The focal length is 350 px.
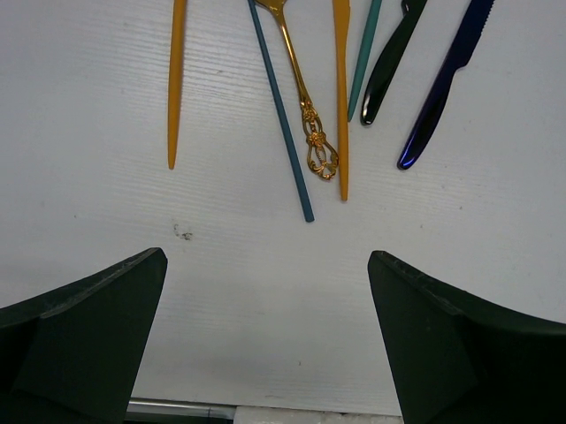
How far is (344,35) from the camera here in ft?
0.89

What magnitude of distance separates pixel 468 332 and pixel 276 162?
0.22 meters

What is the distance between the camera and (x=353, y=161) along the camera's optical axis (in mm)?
282

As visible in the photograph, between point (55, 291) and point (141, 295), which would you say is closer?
point (55, 291)

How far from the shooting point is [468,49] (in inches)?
11.16

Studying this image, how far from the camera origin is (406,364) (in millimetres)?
107

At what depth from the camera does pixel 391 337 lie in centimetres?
12.1

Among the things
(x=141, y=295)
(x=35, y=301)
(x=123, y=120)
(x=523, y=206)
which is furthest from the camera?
(x=523, y=206)

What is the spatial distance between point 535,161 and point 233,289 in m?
0.29

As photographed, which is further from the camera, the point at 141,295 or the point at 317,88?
the point at 317,88

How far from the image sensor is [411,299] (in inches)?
4.01

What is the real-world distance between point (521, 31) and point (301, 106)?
0.20 metres

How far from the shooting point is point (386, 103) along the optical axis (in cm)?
28.1

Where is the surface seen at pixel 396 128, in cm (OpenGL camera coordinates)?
(9.7, 7.4, -28.4)

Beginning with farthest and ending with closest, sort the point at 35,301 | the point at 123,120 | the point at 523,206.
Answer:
the point at 523,206
the point at 123,120
the point at 35,301

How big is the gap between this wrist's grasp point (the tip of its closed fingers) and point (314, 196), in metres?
0.14

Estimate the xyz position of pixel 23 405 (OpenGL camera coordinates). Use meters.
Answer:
(-0.053, -0.039, -0.071)

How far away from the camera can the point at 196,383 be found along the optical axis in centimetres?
28.2

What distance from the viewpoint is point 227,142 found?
0.27 meters

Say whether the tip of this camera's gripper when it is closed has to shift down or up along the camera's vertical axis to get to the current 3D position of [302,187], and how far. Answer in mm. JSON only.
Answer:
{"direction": "up", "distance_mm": 41}

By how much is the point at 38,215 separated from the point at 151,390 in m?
0.16

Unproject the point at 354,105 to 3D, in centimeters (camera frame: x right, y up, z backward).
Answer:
(6.0, 9.0, -27.7)

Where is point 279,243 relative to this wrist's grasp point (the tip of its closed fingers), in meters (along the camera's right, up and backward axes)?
(0.006, -0.004, -0.131)

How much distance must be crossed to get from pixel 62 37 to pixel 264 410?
0.33 meters

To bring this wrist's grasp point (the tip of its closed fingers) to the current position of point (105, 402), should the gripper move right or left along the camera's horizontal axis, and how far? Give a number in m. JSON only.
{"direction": "left", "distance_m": 0.046}

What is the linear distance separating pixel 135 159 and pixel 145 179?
0.055 feet

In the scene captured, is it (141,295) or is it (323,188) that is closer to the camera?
(141,295)
